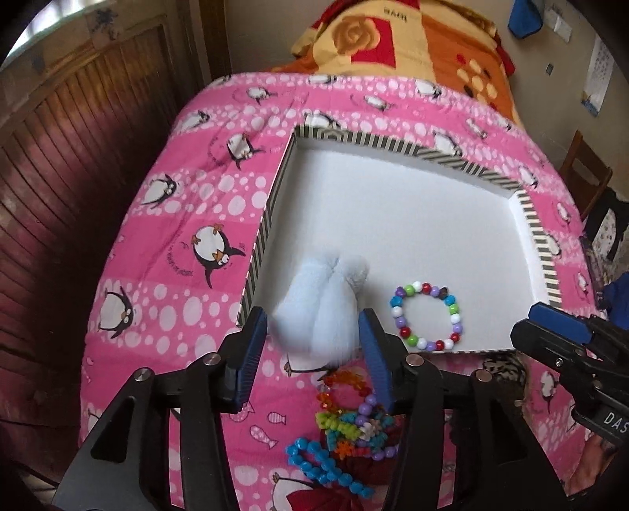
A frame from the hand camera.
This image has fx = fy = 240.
In this image, the depth of pixel (157, 291) is roughly 18 centimetres.
In this image, the depth of pixel (183, 316) is roughly 18 centimetres.
In this image, the depth of pixel (144, 264) is roughly 19 centimetres.
